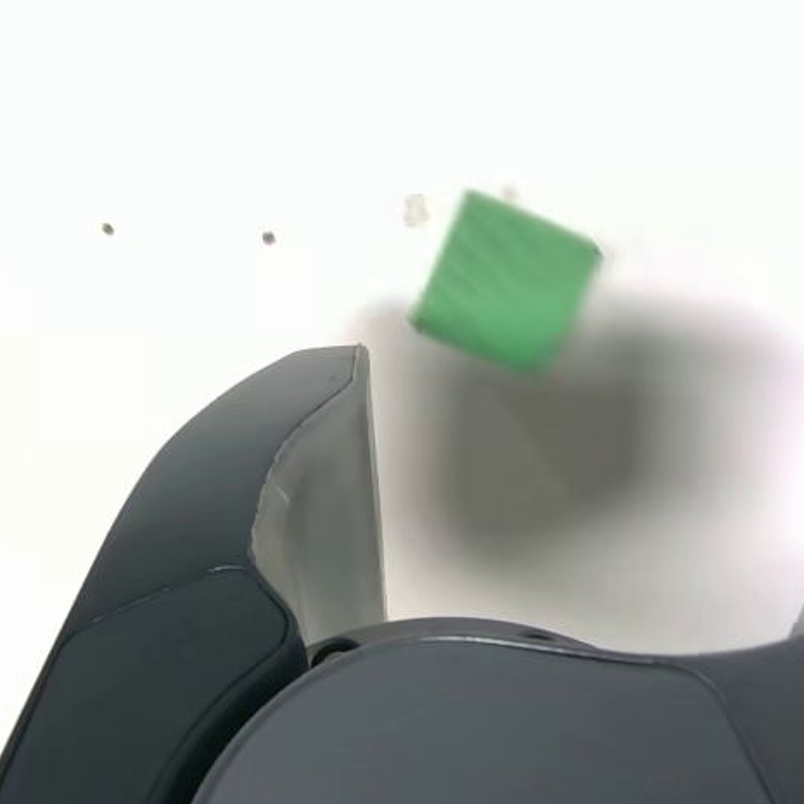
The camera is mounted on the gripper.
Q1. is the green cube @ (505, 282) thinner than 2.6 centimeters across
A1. nope

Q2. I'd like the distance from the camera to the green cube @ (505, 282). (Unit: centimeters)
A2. 18.4 centimeters

